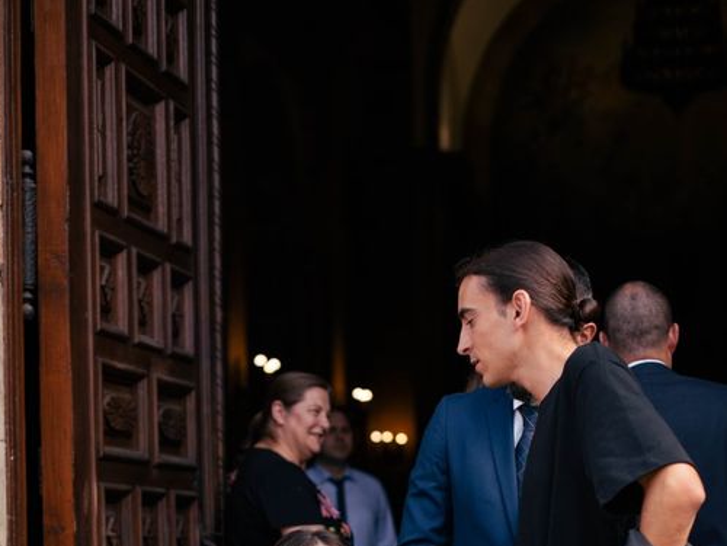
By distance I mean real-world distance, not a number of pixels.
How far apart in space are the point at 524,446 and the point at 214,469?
6.45 ft

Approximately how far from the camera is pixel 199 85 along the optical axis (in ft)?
21.8

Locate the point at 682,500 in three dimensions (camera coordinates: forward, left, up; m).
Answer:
(3.30, -0.62, -0.44)

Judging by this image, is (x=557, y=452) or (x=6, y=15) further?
(x=6, y=15)

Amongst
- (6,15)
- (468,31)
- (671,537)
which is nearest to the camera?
(671,537)

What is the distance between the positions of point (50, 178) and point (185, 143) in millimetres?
1245

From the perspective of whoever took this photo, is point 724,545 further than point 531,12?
No

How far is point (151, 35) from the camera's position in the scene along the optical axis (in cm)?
624

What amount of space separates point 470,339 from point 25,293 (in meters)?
1.77

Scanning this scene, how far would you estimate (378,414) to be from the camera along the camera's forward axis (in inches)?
816

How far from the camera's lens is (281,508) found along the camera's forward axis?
6.66 m

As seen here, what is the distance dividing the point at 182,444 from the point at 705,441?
6.32 feet

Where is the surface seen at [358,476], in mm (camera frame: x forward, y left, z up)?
(9366, 28, -1127)

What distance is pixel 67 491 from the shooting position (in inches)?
203

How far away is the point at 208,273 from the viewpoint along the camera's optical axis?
6477 mm

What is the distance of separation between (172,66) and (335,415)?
11.3 feet

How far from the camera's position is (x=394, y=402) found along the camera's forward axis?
20804 millimetres

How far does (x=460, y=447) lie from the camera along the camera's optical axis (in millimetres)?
4819

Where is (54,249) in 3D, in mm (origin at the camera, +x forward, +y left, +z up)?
(5246, 955, 72)

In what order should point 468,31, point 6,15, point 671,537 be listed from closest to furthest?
point 671,537, point 6,15, point 468,31

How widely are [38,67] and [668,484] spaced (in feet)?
9.22

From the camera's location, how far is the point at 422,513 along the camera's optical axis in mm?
4848
